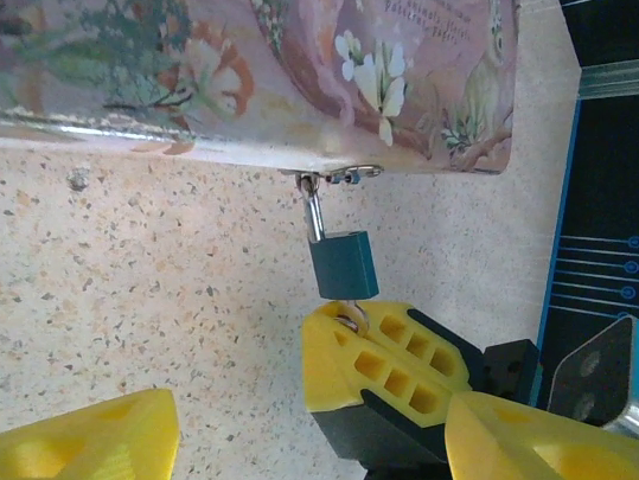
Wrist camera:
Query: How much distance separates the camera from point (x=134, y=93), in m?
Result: 0.079 m.
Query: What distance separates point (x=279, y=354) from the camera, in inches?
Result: 9.4 in.
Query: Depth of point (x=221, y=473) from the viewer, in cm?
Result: 21.5 cm.
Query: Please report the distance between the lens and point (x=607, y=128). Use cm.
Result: 73.0 cm.
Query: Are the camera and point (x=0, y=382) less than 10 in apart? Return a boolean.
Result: True
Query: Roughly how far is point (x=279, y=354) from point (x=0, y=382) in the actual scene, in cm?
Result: 12.8 cm.
